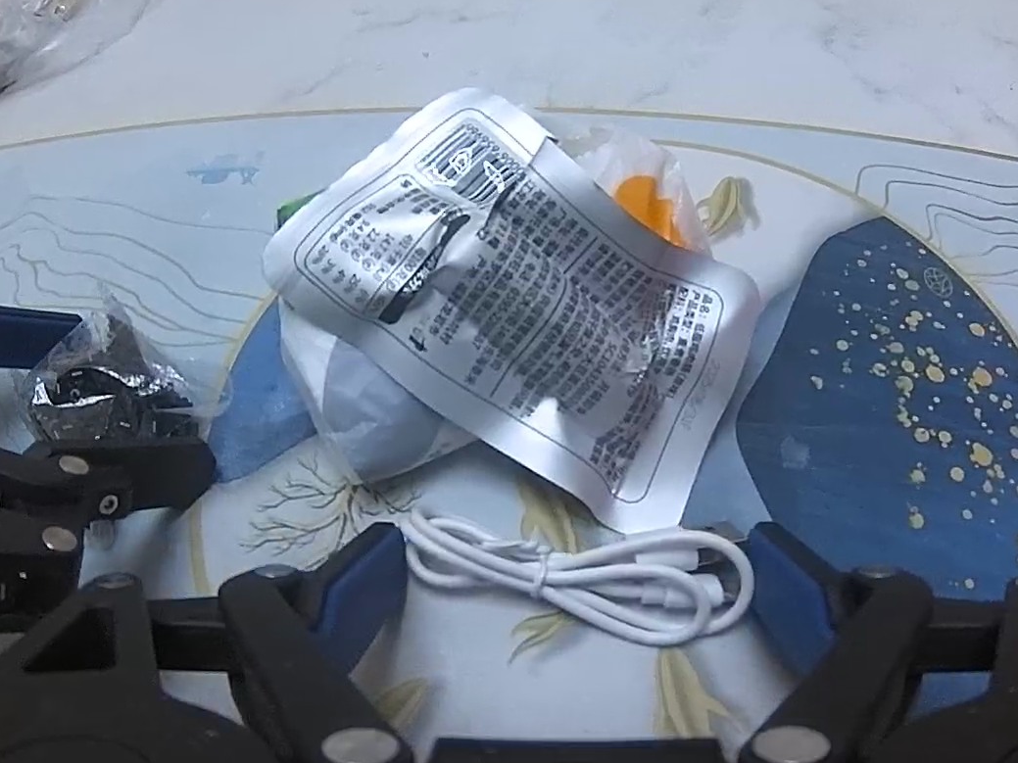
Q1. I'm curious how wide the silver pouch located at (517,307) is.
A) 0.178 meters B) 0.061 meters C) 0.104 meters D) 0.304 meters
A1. B)

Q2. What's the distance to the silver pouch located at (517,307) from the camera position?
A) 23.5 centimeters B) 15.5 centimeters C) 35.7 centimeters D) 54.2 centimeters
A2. B)

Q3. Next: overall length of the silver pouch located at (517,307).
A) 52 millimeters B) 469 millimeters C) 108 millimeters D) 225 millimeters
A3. C)

